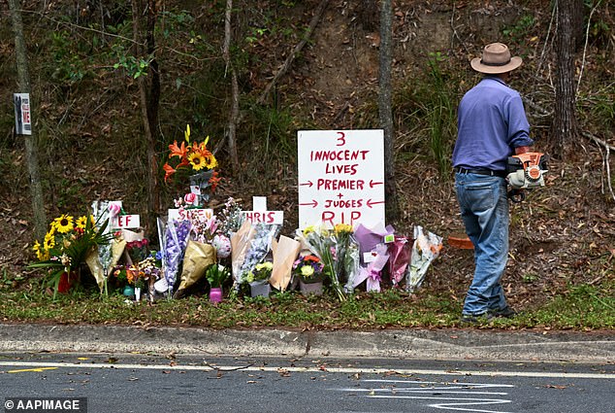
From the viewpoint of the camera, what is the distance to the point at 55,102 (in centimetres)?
1123

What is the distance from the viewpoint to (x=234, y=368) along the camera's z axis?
596 centimetres

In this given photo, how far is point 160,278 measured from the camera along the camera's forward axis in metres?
8.04

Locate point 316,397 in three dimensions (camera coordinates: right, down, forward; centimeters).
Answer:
(5, 109, 515)

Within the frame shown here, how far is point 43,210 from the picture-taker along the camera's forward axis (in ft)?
29.4

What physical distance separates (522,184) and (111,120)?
5.99m

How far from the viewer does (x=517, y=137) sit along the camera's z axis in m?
6.63

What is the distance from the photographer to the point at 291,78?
11.1 m

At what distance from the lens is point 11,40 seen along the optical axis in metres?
11.8

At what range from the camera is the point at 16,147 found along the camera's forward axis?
10844 mm

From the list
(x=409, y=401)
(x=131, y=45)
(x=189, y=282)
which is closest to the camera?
(x=409, y=401)

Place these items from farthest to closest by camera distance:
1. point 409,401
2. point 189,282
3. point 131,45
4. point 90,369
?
1. point 131,45
2. point 189,282
3. point 90,369
4. point 409,401

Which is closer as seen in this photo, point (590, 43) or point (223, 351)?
point (223, 351)

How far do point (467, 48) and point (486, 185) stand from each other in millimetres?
4659

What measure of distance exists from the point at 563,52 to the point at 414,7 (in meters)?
2.59

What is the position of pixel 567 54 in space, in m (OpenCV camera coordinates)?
(2.74, -1.59, 9.47)

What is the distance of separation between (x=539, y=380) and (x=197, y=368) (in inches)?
86.6

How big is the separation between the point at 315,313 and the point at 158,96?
3.03 metres

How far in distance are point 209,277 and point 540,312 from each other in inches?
111

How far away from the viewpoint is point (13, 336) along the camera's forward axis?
686 centimetres

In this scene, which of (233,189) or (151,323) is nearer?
(151,323)

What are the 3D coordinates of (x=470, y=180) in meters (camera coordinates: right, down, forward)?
(1.23, -0.20, 6.78)

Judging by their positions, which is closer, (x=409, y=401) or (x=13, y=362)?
(x=409, y=401)
